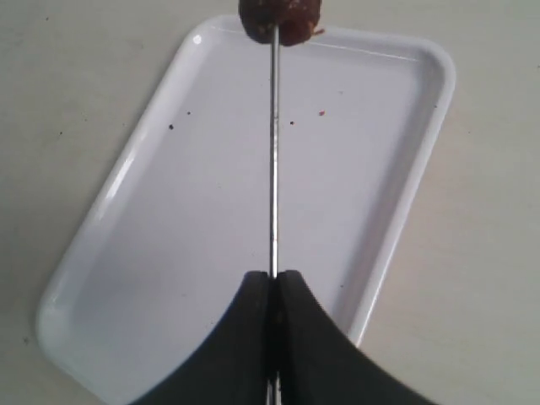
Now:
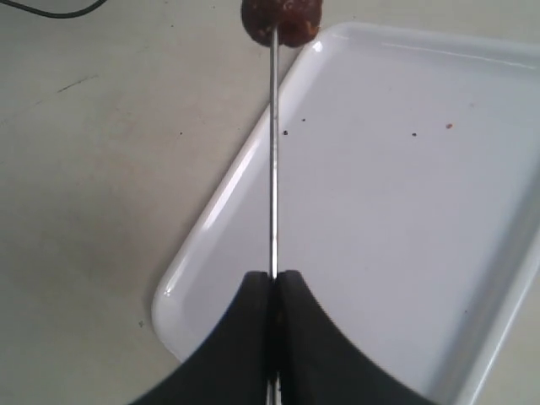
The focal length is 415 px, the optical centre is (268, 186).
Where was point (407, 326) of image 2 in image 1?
hidden
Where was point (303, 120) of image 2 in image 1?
[188, 113]
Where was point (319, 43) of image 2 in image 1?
[198, 35]
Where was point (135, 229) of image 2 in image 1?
[14, 239]
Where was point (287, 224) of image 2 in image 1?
[176, 218]
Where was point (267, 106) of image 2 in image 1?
[151, 100]
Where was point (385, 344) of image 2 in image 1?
hidden
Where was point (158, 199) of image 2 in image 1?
[38, 205]
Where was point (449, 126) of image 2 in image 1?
[321, 113]
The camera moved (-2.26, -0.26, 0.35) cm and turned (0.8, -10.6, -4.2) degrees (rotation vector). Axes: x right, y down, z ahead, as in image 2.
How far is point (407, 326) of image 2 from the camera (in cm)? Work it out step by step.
Match in image 1: hidden, so can't triangulate
Estimated depth ≈ 21.5 cm
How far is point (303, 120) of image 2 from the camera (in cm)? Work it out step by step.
Match in image 1: (188, 113)
Lens distortion: small
Corrected for the turn = (188, 113) rotated by (-0.8, 10.6, 4.2) degrees = (271, 117)
Disparity in x = 271 − 303 = -32 px
Pixels from centre = 271 − 268 = 3 px
Depth = (focal length × move right − pixels from centre × move ahead) / disparity = (415 × (-2.26) − 3 × 0.35) / (-32) = (-937.9 − 1.05) / (-32) = -938.95 / (-32) = 29.3 cm
